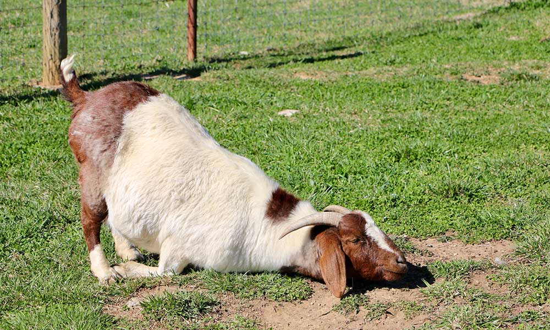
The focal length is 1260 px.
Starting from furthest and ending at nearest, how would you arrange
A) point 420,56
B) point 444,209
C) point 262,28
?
point 262,28 → point 420,56 → point 444,209

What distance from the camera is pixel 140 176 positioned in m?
8.97

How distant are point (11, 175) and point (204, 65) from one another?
808 centimetres

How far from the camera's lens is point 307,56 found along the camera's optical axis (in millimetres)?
22000

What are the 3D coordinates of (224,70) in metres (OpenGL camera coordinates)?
(-0.79, 1.47, -19.56)

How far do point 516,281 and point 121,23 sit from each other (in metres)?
17.7

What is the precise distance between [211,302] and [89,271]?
48.9 inches

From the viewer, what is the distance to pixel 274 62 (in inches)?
828

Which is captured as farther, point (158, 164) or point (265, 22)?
point (265, 22)

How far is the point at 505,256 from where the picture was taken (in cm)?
965

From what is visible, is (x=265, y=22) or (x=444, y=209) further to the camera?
(x=265, y=22)

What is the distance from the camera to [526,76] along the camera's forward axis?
18.5 metres

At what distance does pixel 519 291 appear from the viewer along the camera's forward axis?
8547 millimetres

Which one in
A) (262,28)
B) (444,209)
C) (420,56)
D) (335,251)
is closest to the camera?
(335,251)

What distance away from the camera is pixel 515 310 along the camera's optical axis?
26.6 ft

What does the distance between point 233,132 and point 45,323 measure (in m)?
6.71

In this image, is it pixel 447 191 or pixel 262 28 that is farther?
pixel 262 28

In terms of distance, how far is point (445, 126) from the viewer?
48.0 feet

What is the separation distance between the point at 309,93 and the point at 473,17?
10.7m

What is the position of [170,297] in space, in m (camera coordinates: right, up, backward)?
(-0.70, -0.88, -8.38)

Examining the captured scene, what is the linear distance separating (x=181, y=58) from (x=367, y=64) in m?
3.17

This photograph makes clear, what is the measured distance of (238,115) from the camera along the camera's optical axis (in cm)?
1546

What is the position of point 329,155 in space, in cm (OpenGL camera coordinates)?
(57, 10, -1316)
